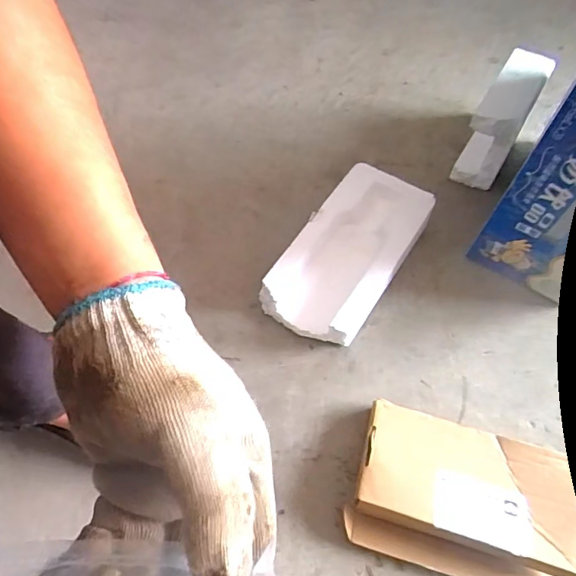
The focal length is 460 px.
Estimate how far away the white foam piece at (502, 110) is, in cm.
59.9
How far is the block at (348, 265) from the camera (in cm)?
53.9
